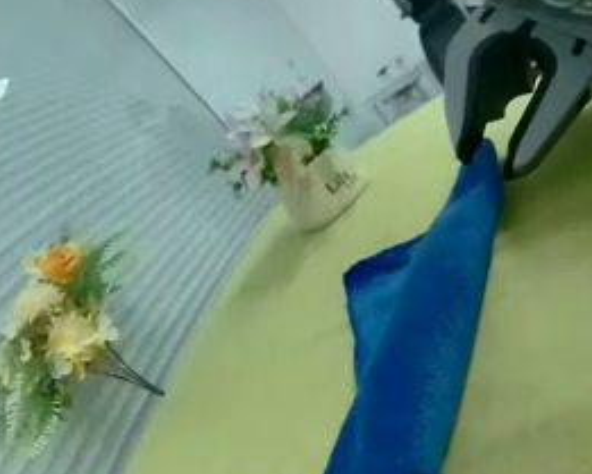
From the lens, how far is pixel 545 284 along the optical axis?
141 mm

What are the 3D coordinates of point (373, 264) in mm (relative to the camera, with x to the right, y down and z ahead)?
(60, 20, 261)

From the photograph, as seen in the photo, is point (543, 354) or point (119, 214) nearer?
point (543, 354)

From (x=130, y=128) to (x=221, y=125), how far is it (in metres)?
0.299

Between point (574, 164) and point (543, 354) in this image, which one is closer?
point (543, 354)

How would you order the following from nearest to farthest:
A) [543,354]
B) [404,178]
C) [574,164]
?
[543,354], [574,164], [404,178]

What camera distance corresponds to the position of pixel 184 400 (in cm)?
34.6

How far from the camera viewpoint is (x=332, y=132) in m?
0.445

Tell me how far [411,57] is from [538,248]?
2561 millimetres

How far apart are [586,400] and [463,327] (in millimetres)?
67

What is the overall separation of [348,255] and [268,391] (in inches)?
6.12

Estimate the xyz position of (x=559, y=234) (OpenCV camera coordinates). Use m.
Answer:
(0.144, -0.007, 0.159)

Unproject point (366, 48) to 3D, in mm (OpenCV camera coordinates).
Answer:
(469, -1388, 2395)

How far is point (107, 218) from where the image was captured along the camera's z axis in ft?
1.744

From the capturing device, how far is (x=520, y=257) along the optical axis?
6.61 inches

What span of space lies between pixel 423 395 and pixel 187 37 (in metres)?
1.263

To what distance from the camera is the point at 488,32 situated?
0.665 ft

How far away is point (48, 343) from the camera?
308 mm

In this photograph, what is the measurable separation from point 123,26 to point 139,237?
2.117 ft

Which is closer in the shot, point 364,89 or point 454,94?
point 454,94

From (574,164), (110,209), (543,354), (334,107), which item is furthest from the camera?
(110,209)

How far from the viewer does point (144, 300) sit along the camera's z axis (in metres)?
0.500

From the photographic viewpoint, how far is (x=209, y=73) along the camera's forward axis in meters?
1.061
